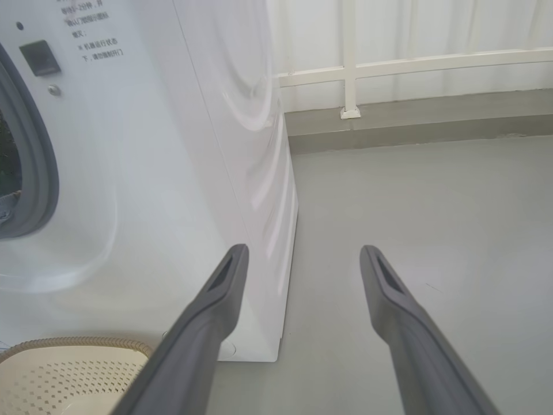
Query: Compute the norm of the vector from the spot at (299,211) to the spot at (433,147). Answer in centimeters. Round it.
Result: about 56 cm
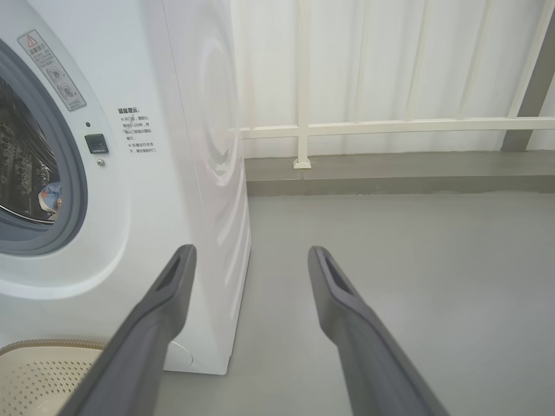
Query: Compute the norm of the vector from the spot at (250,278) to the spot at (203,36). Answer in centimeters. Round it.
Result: about 58 cm
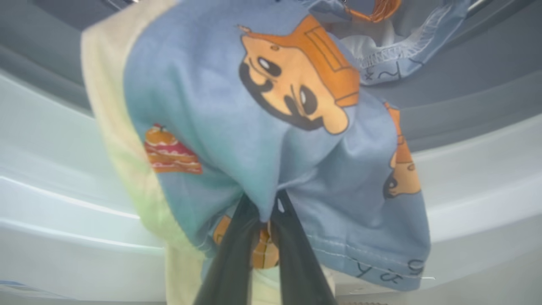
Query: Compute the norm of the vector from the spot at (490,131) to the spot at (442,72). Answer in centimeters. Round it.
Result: about 5 cm
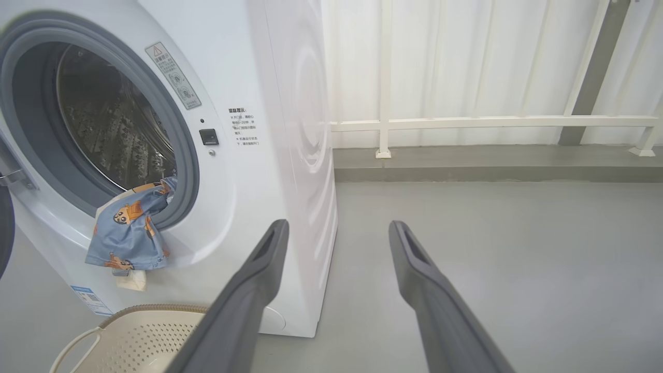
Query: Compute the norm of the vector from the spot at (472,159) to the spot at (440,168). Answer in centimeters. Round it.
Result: about 18 cm
